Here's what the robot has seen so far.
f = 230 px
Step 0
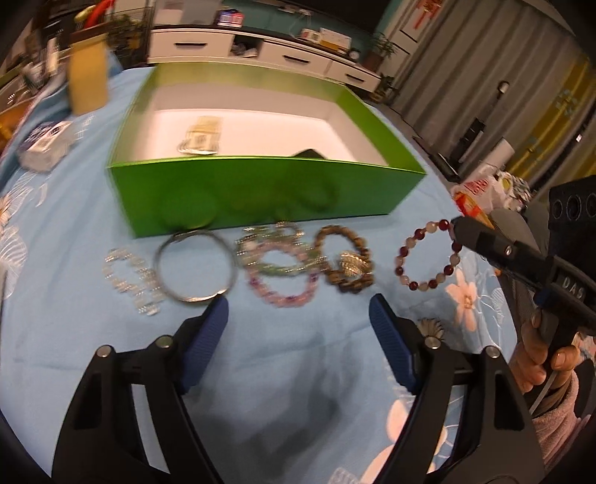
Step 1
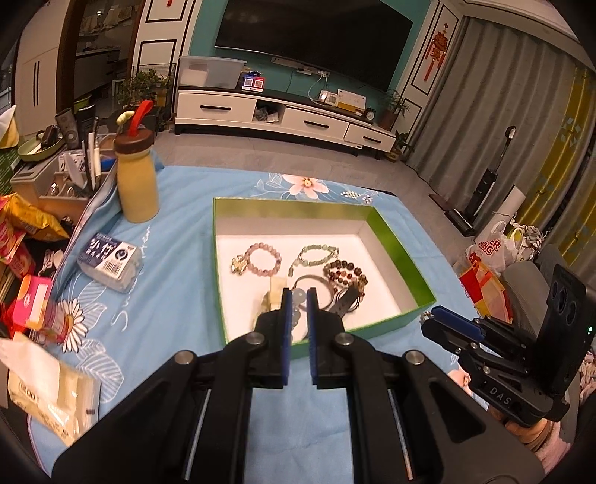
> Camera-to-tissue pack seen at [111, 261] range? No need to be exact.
21 cm.
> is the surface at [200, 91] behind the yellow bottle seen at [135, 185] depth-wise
Yes.
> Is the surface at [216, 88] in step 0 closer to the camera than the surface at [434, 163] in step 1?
Yes.
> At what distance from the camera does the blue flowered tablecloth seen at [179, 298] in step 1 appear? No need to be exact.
25 cm.
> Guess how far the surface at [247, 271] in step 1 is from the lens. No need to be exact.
31 cm.
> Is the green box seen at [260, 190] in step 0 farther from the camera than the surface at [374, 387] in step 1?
Yes.
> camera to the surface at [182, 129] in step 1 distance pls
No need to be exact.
149 cm.
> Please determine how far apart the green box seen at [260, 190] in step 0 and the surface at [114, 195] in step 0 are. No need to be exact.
14 cm.
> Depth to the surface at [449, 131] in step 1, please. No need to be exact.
194 cm.
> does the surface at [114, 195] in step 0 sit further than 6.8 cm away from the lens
Yes.
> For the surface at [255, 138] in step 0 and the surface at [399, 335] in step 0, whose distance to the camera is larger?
The surface at [255, 138] in step 0.
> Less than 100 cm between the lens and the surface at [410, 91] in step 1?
No.
